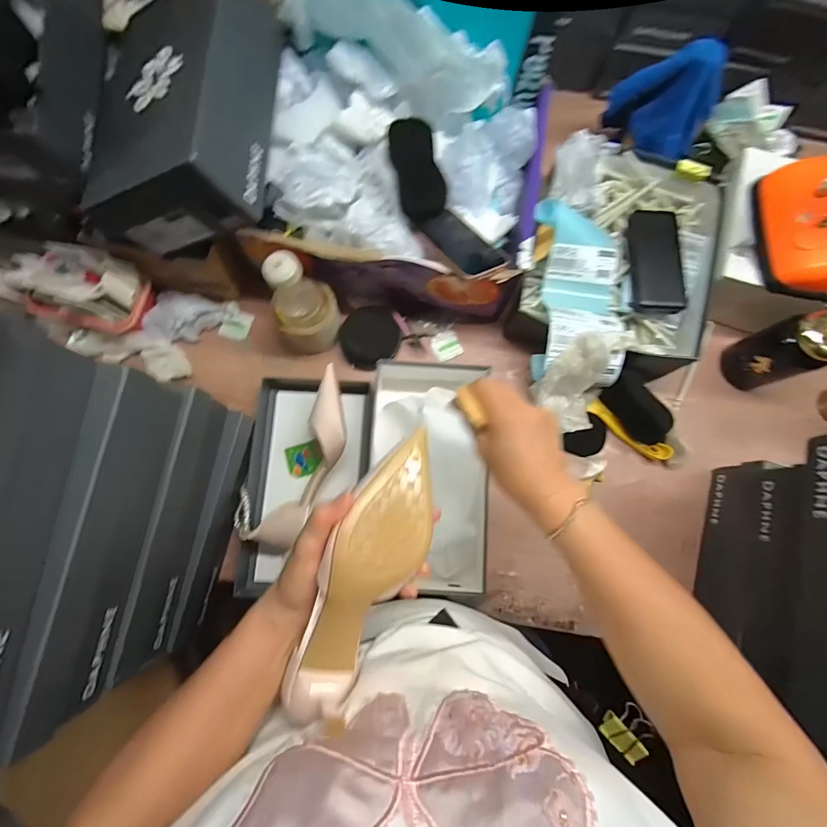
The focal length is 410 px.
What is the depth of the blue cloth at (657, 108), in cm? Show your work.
Opposite edges: (710, 37), (644, 157)
Actual span ≈ 19.6 cm
Span in pixels = √((710 - 644)² + (157 - 37)²) = 137 px
Depth = focal length × actual span / span in pixels = 410 × 19.6 / 137 = 58.7 cm
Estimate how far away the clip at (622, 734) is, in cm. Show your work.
Opposite edges: (609, 709), (645, 758)
Actual span ≈ 6.0 cm
Span in pixels = √((645 - 609)² + (758 - 709)²) = 61 px
Depth = focal length × actual span / span in pixels = 410 × 6.0 / 61 = 40.3 cm
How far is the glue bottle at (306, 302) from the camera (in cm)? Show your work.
Opposite edges: (283, 249), (315, 354)
Actual span ≈ 15.1 cm
Span in pixels = √((315 - 283)² + (354 - 249)²) = 110 px
Depth = focal length × actual span / span in pixels = 410 × 15.1 / 110 = 56.3 cm
